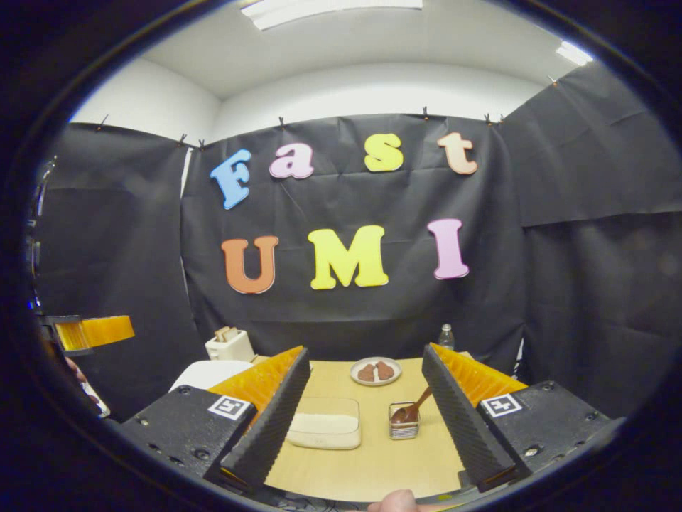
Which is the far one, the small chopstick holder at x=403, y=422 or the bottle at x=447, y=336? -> The bottle, I'd say.
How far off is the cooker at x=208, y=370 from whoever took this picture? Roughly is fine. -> Depth: 52cm.
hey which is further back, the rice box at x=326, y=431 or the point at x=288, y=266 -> My answer is the point at x=288, y=266.
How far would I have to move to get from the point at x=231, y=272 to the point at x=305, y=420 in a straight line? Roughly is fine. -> About 86cm, straight-line.
